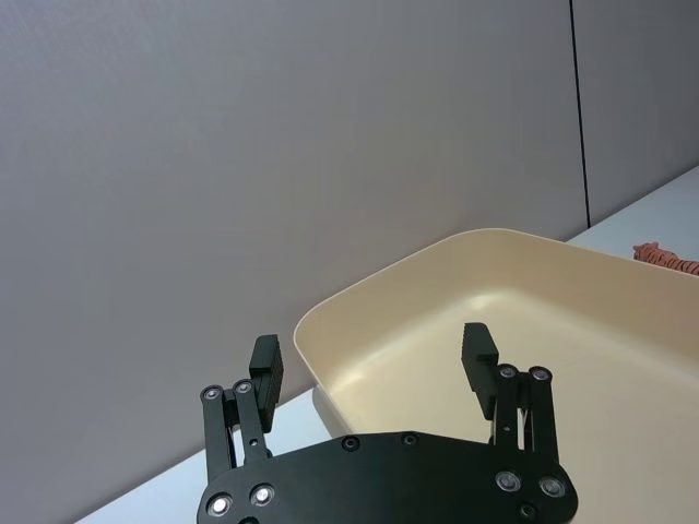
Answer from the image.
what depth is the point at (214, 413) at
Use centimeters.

14.9 cm.

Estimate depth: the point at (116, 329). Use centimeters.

32.2 cm.

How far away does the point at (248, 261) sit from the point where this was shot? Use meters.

0.359 m.

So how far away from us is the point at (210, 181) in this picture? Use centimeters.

32.8 cm.

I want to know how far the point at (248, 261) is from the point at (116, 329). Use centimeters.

11.1 cm.

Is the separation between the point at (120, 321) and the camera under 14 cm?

No.

